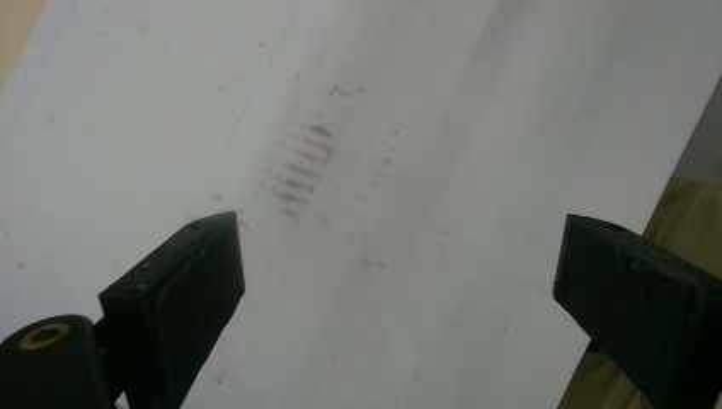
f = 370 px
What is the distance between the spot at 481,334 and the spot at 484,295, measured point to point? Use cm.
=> 2.8 centimetres
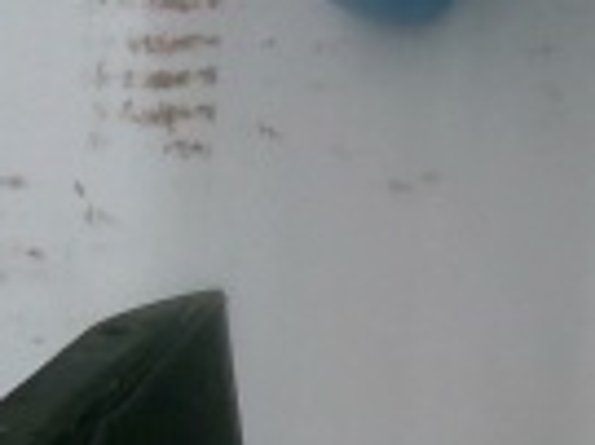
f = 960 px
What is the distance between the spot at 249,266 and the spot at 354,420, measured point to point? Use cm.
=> 5.9 centimetres
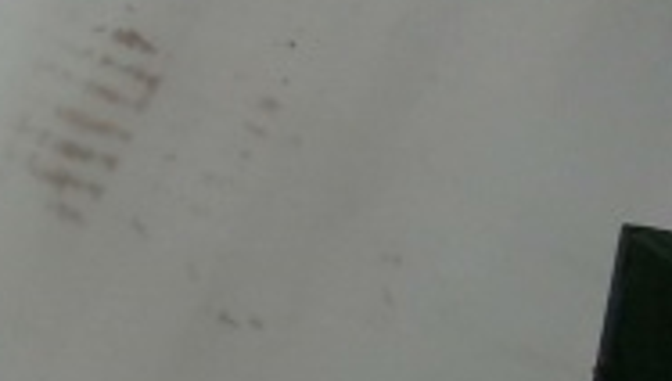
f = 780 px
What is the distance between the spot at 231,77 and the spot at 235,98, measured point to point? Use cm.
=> 0.8 centimetres
